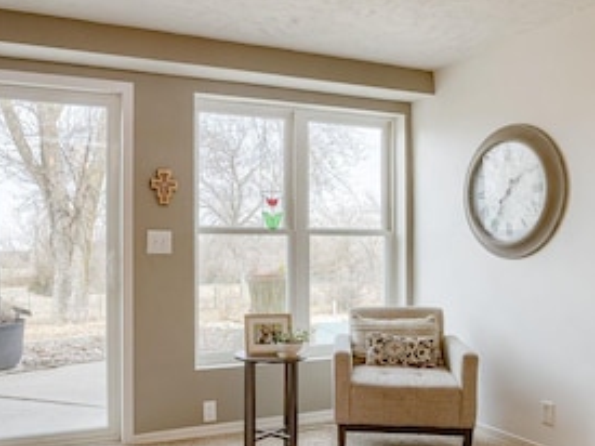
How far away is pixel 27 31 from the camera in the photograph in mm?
3485

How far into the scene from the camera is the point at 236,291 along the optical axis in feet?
14.0

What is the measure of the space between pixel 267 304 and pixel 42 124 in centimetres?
175

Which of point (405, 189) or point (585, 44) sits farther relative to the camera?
point (405, 189)

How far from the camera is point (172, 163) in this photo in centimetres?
401

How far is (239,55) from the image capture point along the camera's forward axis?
159 inches

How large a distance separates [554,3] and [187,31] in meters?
1.95

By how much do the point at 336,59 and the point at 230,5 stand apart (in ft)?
3.50

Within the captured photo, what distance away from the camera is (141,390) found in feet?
12.4

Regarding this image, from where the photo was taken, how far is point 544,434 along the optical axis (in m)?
3.63

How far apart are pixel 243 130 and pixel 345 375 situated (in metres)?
1.81

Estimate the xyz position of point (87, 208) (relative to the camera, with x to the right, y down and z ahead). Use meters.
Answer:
(-1.27, -0.07, 3.87)

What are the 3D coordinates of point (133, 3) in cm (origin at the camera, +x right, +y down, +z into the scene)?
(-84, -109, 341)

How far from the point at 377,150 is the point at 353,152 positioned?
0.21m

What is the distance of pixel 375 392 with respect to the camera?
3424 mm

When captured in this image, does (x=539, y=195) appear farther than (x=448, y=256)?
No

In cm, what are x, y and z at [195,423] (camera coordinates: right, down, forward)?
(-64, 126, 393)

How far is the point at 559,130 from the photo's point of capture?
3.71m

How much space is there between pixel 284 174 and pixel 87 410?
6.60ft

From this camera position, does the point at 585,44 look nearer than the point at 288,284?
Yes

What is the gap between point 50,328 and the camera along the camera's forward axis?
3724 millimetres
